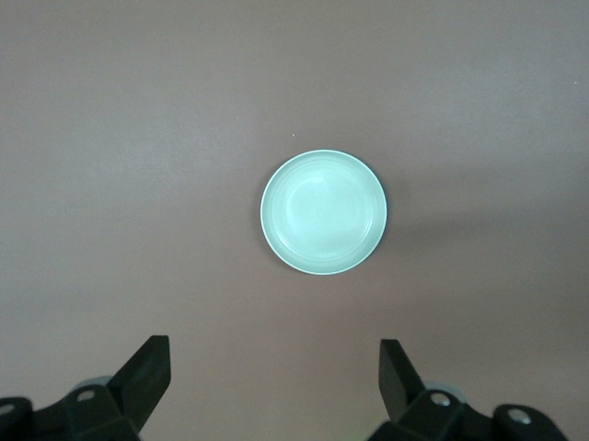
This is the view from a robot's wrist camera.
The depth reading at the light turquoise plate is 53.3 cm.
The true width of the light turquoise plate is 18.2 cm.
